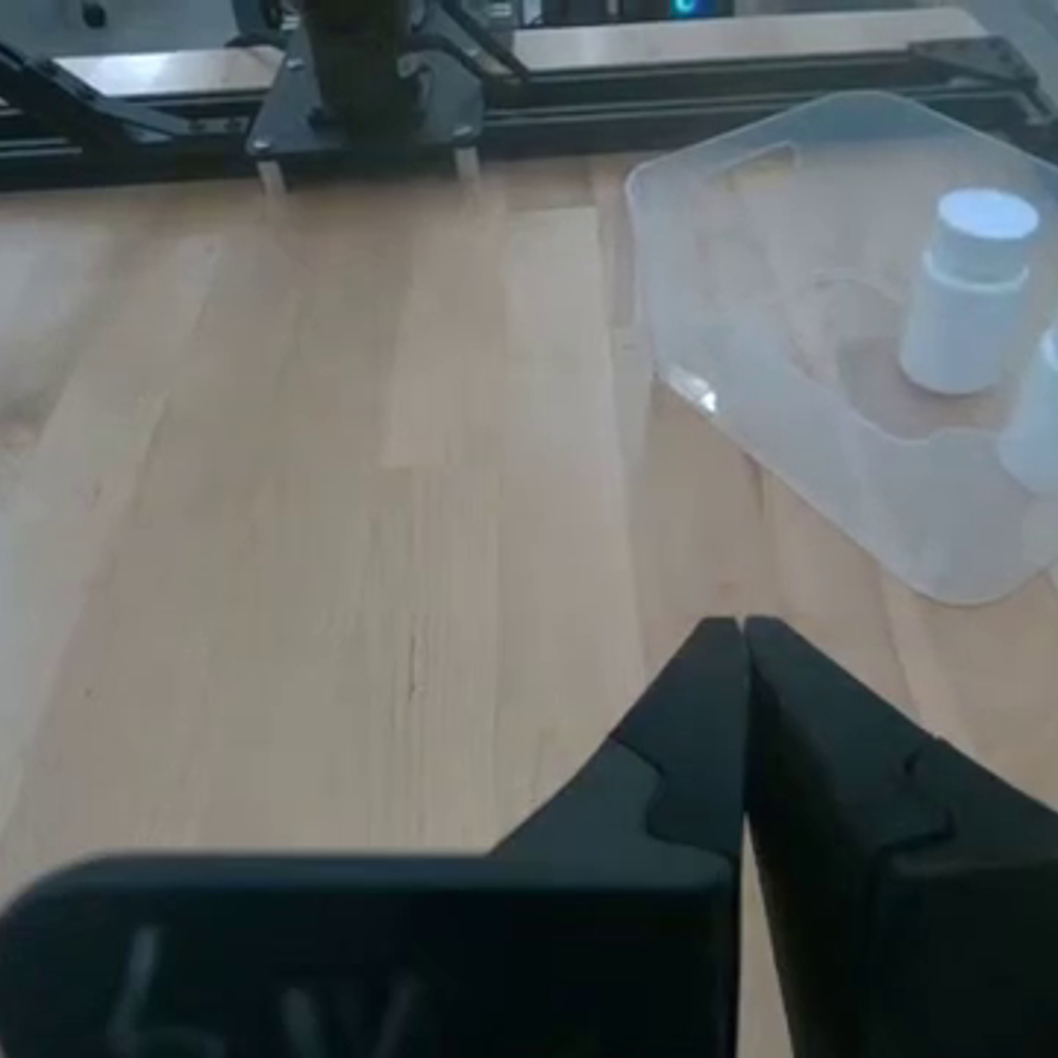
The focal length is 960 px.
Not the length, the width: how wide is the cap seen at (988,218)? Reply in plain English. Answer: Just about 33 millimetres.
